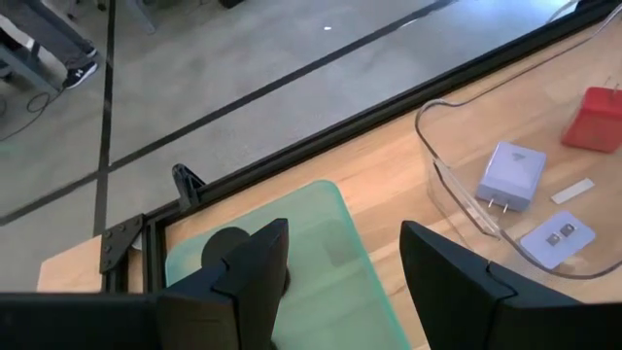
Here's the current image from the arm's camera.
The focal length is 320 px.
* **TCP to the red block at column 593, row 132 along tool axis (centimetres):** 20.0
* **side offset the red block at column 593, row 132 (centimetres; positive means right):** 25.7
